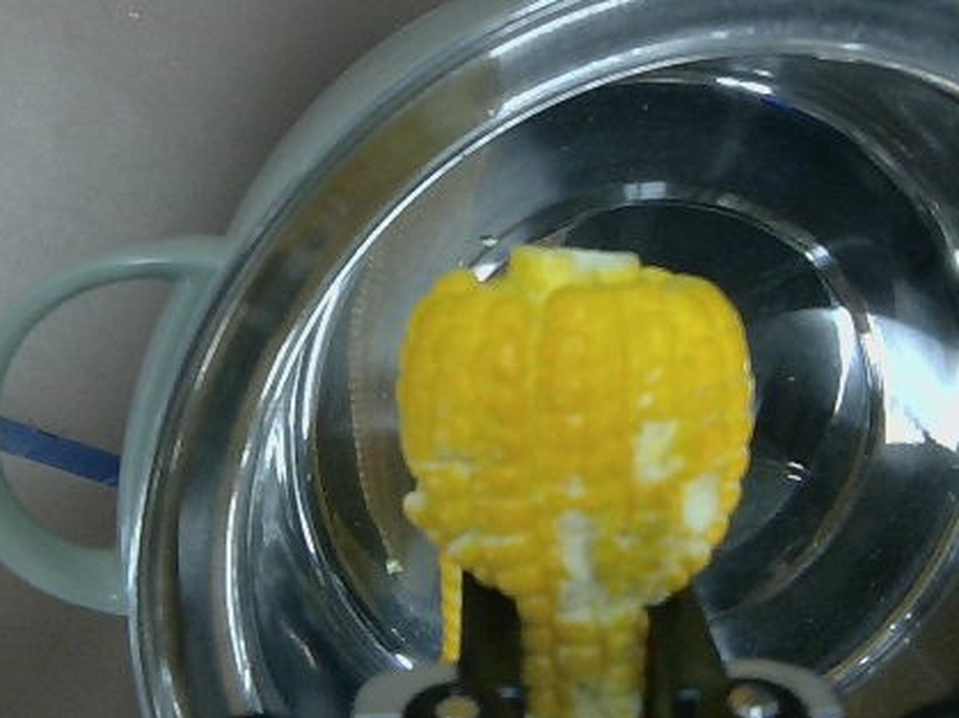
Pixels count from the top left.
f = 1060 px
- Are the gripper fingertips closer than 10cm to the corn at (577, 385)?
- Yes
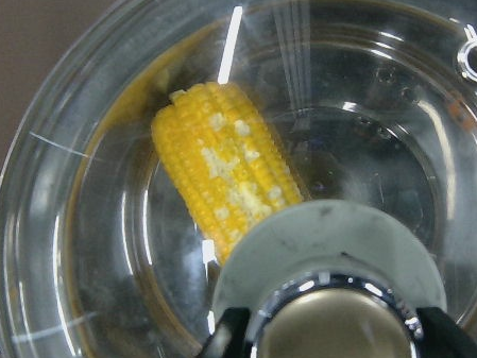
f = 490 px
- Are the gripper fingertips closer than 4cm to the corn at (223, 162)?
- No
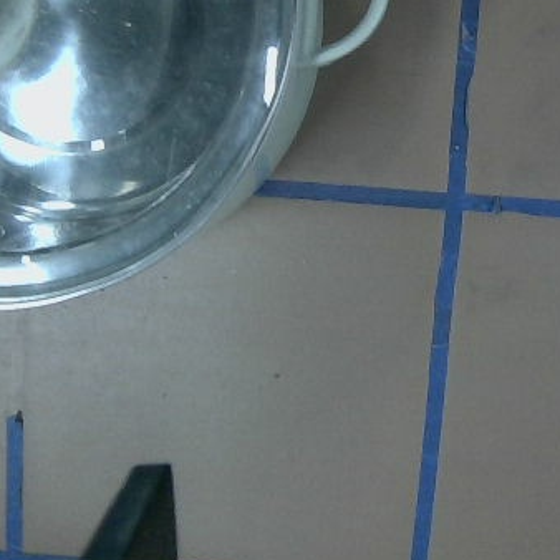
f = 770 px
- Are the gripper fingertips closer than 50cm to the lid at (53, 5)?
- Yes
